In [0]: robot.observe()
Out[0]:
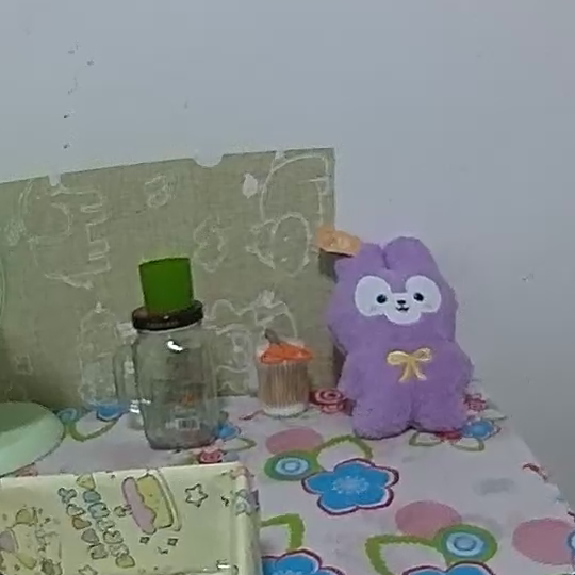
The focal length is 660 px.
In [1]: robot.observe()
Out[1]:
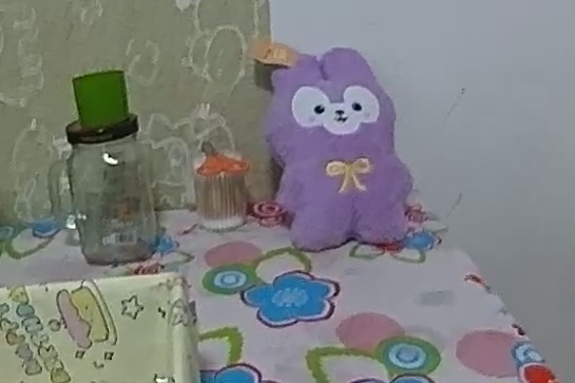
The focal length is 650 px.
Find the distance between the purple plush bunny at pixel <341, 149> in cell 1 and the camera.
approx. 24.7 inches

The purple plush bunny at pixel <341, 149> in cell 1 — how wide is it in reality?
approx. 5.1 inches

